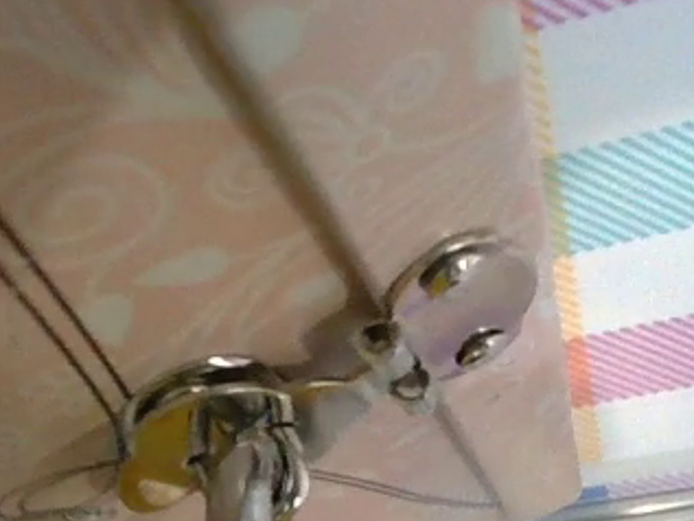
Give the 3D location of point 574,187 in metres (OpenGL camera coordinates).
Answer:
(0.148, 0.047, -0.574)

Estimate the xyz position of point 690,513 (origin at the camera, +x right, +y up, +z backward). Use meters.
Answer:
(0.323, -0.238, -0.798)

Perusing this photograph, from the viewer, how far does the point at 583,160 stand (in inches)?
22.07

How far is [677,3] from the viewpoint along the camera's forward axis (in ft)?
1.612

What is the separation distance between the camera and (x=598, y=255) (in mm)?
615

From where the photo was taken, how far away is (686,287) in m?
0.635

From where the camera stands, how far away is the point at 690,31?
502 millimetres

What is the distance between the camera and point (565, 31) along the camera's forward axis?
0.501 meters

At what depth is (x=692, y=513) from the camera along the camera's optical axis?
0.798 metres

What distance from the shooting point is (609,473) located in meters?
0.794

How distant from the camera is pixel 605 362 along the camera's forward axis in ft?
2.261
